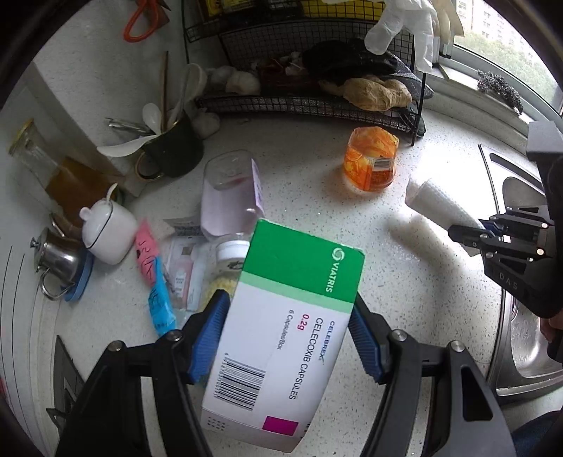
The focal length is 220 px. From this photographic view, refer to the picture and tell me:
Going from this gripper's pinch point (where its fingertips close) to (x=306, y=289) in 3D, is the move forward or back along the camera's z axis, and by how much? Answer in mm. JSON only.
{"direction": "back", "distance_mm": 36}

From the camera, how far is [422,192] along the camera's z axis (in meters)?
0.167

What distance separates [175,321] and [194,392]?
8.5cm

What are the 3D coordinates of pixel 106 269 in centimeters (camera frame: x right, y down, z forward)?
(-29.6, 5.6, 26.4)

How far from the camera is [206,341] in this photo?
0.251ft

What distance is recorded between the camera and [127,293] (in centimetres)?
23.7

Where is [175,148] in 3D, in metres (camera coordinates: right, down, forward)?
(-0.161, -0.128, 0.268)

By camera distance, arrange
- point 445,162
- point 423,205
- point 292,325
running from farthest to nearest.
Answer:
point 445,162 → point 423,205 → point 292,325

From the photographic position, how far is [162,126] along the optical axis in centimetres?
27.6

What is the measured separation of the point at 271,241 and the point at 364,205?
168mm

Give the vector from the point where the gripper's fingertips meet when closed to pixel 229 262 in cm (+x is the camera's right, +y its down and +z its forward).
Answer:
(-4.9, -1.1, 6.0)

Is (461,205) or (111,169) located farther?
(111,169)

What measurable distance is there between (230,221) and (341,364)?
17.2 cm

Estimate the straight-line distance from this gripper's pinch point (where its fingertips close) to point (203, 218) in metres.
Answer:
0.125

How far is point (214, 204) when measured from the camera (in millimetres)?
212

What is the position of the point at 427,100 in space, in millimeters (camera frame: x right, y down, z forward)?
(274, -261, 285)

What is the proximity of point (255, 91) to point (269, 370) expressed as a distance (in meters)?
0.360

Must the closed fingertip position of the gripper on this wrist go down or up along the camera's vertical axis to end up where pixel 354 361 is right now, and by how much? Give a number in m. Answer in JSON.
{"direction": "down", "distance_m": 0.079}

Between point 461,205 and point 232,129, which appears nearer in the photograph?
point 461,205

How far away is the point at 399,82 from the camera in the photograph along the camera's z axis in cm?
20.2

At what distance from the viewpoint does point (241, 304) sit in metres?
0.091

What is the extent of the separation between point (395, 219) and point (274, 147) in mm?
195

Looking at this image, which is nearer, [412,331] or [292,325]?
[292,325]

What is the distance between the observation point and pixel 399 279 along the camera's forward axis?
189 mm

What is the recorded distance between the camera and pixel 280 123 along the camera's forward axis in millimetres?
326

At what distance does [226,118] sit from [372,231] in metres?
0.340

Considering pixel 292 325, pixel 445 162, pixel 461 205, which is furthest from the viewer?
pixel 445 162
